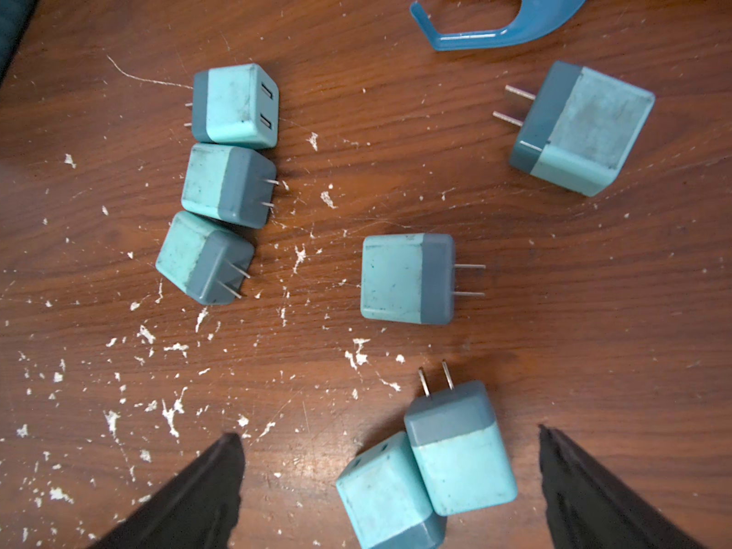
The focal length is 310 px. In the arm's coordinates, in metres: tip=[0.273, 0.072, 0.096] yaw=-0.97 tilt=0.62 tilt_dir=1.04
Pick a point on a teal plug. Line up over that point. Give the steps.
Teal plug: pixel (203, 260)
Where the gripper would land: (422, 386)
Error right in the image ≈ -0.126 m
Error up in the image ≈ 0.067 m
Image right, in the arm's axes = (cos(yaw), sin(yaw)) = (cos(-0.97), sin(-0.97)) = (0.565, -0.825)
Image up, in the arm's axes = (-sin(yaw), cos(yaw)) = (0.825, 0.565)
Move = error right * image right + error up * image up = -0.126 * (0.565, -0.825) + 0.067 * (0.825, 0.565) = (-0.016, 0.142) m
Target = tip + move = (0.273, 0.072) + (-0.016, 0.142) = (0.257, 0.214) m
Length of the move = sqrt((-0.016)^2 + 0.142^2) = 0.143 m
Lined up before the move (within 0.02 m)? 0.143 >= 0.02, so no
